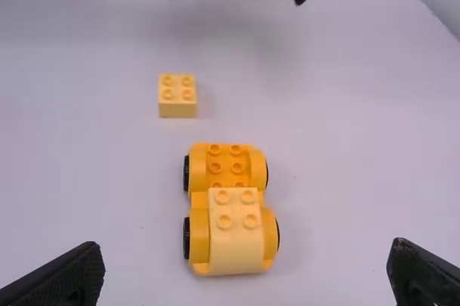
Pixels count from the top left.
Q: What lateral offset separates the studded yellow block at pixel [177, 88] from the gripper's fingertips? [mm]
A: 58 millimeters left, roughly.
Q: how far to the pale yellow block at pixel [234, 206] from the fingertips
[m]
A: Around 0.086 meters, I'd say.
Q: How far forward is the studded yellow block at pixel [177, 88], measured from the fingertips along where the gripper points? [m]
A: Close to 0.182 meters.
